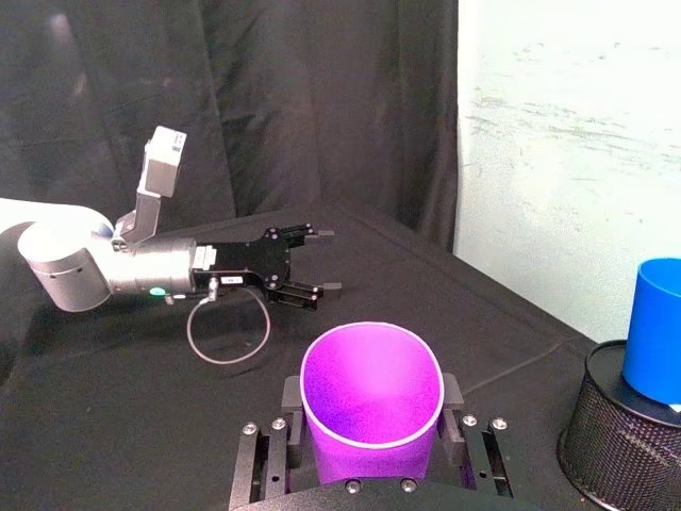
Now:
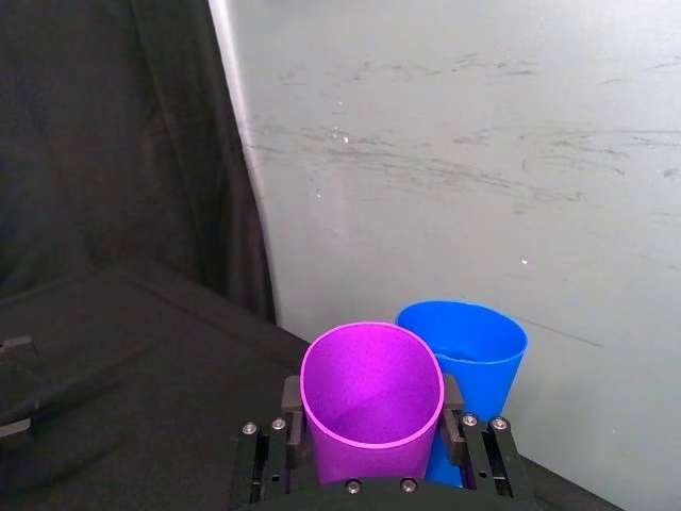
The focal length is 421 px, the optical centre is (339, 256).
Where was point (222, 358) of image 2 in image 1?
[437, 286]
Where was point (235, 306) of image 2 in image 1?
[444, 250]
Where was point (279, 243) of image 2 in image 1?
[470, 209]
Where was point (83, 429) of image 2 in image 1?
[338, 310]
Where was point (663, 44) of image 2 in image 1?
out of view
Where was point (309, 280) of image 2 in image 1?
[493, 248]
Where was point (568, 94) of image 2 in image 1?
out of view
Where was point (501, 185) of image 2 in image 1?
out of view
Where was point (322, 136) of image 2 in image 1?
[545, 113]
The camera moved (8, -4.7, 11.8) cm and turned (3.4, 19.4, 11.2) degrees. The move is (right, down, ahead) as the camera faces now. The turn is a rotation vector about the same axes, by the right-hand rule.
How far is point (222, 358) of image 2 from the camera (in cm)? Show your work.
In image 1: (437, 286)
Lens distortion: small
Corrected for the turn = (437, 286) rotated by (-3.4, -19.4, -11.2) degrees = (300, 305)
Shift in x = 300 − 222 = 78 px
Pixels from centre = 300 − 339 = -39 px
Depth = (focal length × move right − pixels from centre × move ahead) / shift = (421 × 8 − (-39) × 11.8) / 78 = (3368 − (-460.2)) / 78 = 3828.2 / 78 = 49.1 cm
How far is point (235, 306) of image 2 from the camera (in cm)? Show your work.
In image 1: (444, 250)
Lens distortion: small
Corrected for the turn = (444, 250) rotated by (-3.4, -19.4, -11.2) degrees = (299, 269)
Shift in x = 299 − 235 = 64 px
Pixels from centre = 299 − 339 = -40 px
Depth = (focal length × move right − pixels from centre × move ahead) / shift = (421 × 8 − (-40) × 11.8) / 64 = (3368 − (-472)) / 64 = 3840 / 64 = 60.0 cm
